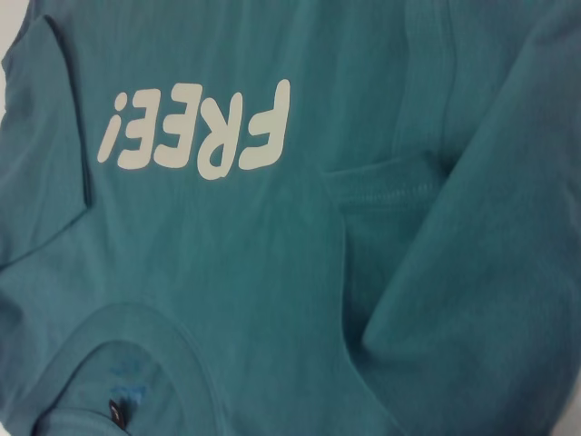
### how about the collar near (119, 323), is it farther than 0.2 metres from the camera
Yes

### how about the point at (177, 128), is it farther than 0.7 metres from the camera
No

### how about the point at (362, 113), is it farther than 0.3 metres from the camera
No

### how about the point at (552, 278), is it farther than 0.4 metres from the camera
No

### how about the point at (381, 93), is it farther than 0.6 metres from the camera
No

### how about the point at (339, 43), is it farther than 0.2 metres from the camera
Yes

